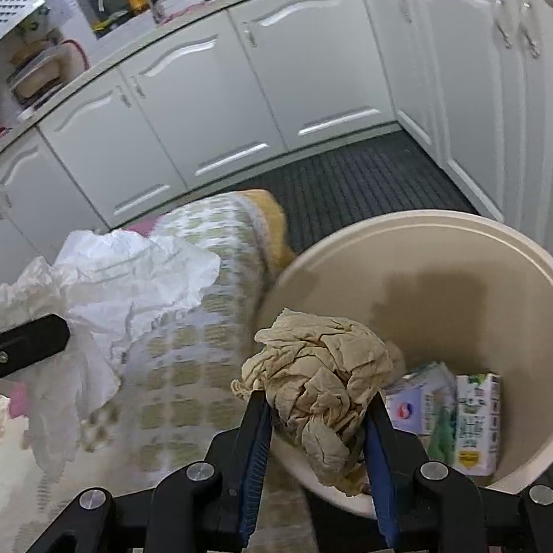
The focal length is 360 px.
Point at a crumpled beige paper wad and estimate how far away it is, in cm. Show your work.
Pixel: (322, 364)
Endpoints: (297, 447), (335, 317)
Size in the image = sqrt((335 - 297)^2 + (447 - 317)^2) = 135 px
True size: about 4.5 cm
Distance from the camera = focal length * true size / size in the image = 360 * 4.5 / 135 = 12.0 cm
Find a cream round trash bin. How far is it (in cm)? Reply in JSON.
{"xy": [540, 270], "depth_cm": 26.0}
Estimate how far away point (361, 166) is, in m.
1.27
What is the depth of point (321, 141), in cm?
140.3
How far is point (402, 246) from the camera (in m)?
0.36
